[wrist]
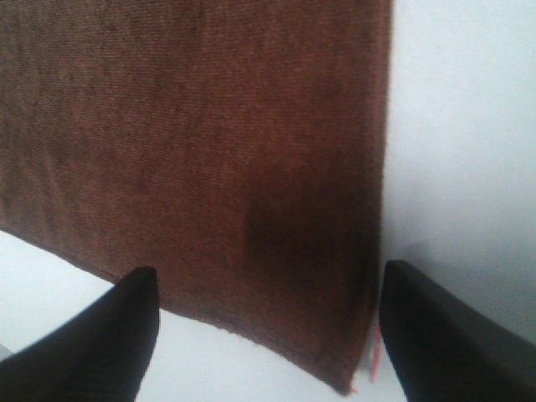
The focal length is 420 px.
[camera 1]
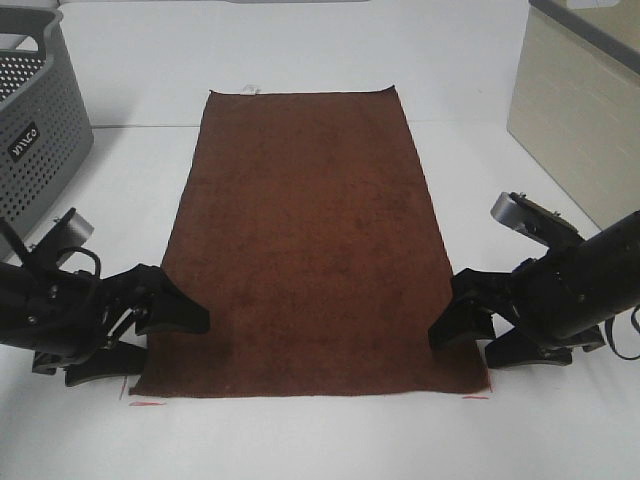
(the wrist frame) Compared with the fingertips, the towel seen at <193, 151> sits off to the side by 2.4 cm to the left.
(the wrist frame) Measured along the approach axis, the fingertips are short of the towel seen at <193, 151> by 3.5 cm.
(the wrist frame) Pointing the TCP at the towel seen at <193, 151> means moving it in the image up.
